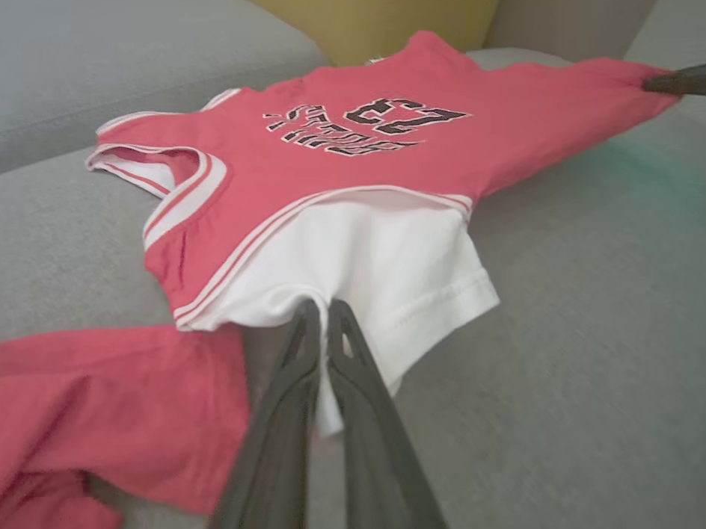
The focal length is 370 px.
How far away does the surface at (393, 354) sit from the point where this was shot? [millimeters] 122 mm.
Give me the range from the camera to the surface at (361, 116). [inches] 13 in.
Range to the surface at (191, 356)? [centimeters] 16 cm.
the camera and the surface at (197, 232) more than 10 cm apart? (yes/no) Yes.
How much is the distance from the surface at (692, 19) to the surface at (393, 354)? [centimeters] 99 cm.
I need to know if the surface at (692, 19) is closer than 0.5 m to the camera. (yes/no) No.
